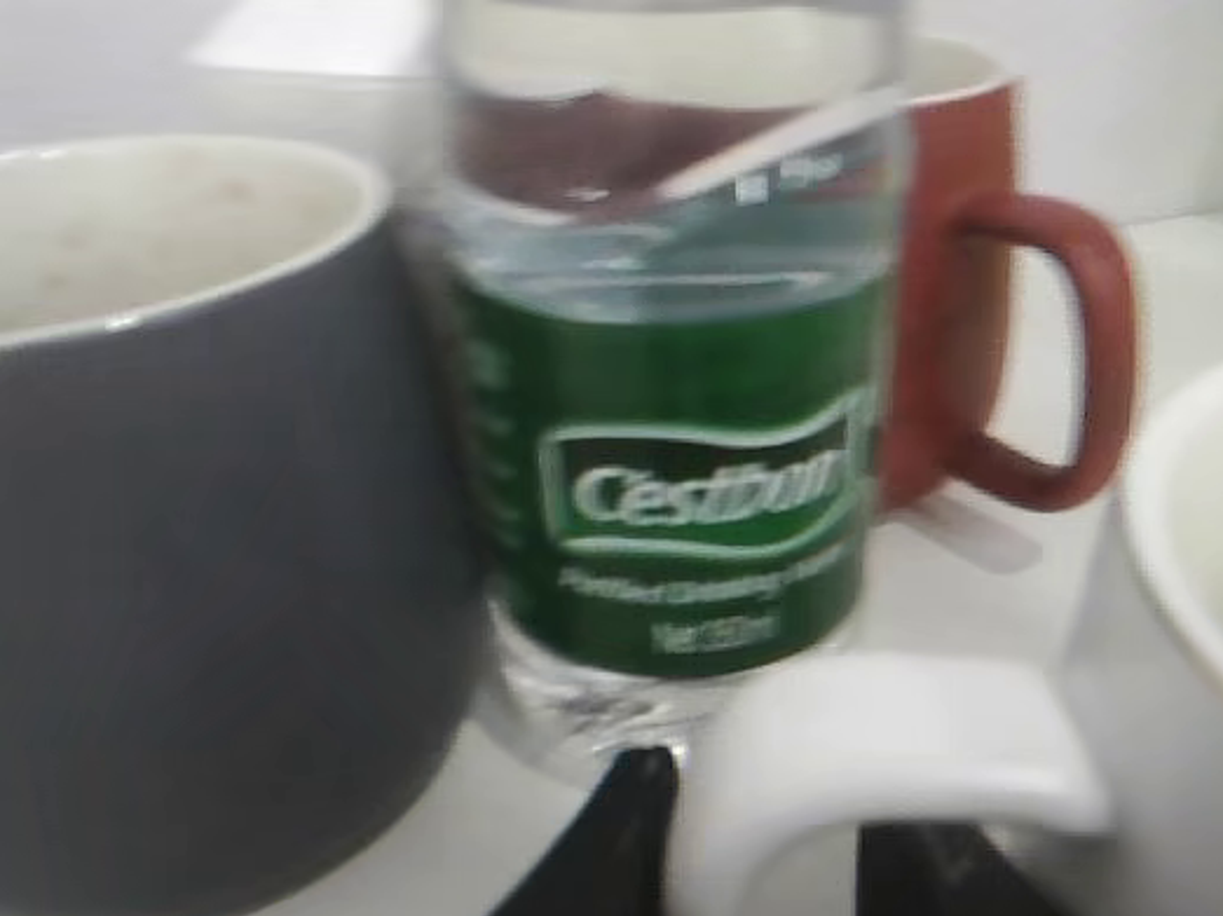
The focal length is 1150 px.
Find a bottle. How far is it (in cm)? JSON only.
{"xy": [673, 193], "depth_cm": 12.6}
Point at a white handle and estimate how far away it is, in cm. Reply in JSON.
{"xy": [832, 739], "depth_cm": 9.1}
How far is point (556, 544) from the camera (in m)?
0.150
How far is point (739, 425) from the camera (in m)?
0.139
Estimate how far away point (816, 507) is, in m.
0.150
